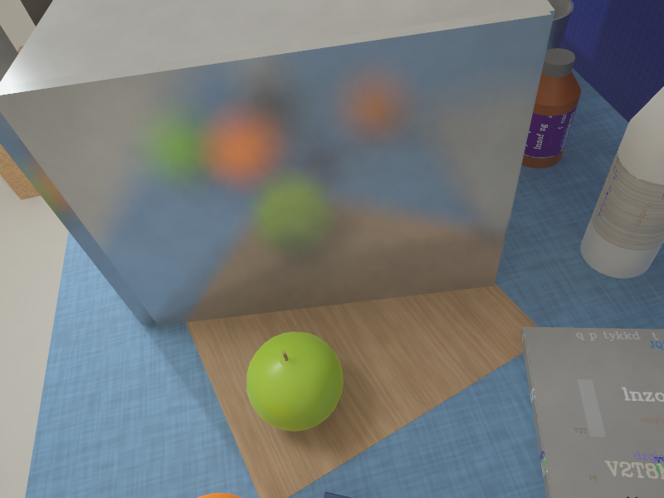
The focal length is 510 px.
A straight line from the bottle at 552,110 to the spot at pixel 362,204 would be 252 millimeters long.
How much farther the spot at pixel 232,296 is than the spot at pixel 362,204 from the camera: 80 millimeters.
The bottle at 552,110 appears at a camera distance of 500 millimeters.
